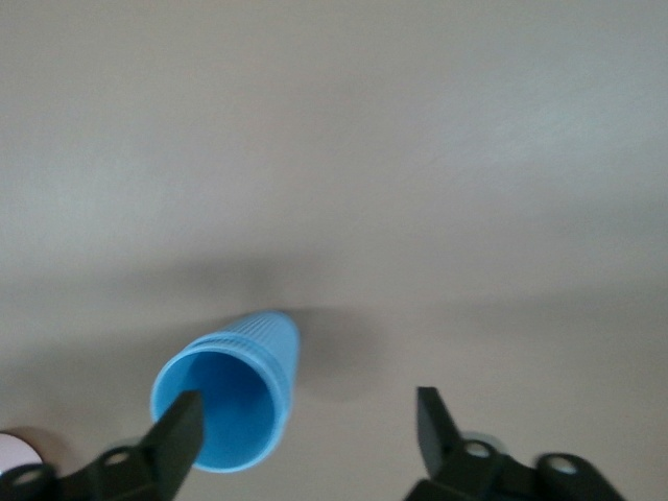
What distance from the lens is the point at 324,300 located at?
14.32 inches

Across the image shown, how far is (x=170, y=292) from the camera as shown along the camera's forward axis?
0.376 meters

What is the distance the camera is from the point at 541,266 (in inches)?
13.43

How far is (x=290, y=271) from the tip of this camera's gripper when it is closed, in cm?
20.6

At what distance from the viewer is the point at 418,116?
1.097 ft

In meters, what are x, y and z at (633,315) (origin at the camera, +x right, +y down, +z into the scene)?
(0.251, 0.054, 0.339)

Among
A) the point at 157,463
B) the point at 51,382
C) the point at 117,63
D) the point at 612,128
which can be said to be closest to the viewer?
the point at 157,463

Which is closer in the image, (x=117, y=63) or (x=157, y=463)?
(x=157, y=463)

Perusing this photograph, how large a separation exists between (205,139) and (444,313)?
0.259 m

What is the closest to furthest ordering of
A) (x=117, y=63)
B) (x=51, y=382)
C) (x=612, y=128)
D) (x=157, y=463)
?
(x=157, y=463) < (x=612, y=128) < (x=117, y=63) < (x=51, y=382)

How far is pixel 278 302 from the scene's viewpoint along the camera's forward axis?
1.207ft

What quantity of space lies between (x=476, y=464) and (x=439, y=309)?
26.1 cm

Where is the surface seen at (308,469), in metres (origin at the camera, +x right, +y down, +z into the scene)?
(-0.027, 0.211, 0.390)

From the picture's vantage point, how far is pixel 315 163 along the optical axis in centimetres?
34.7

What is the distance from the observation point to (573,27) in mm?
314

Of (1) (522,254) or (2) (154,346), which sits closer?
(1) (522,254)

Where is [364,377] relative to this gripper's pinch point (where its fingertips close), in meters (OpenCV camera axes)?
(0.037, 0.055, 0.207)

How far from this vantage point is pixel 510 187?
0.335 metres

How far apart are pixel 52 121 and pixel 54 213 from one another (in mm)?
84

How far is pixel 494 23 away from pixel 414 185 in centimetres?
14.1

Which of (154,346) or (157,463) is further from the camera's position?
(154,346)

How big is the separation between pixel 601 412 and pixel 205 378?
0.338m

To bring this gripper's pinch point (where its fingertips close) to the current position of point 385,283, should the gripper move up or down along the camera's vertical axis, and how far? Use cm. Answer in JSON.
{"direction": "up", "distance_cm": 3.2}

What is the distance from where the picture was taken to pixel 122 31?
346mm

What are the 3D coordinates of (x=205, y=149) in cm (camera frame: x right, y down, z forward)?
(-11.6, -9.0, 35.4)

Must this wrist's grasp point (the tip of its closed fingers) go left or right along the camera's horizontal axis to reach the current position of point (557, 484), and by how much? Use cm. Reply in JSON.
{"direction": "right", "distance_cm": 6.1}

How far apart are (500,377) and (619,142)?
0.219 metres
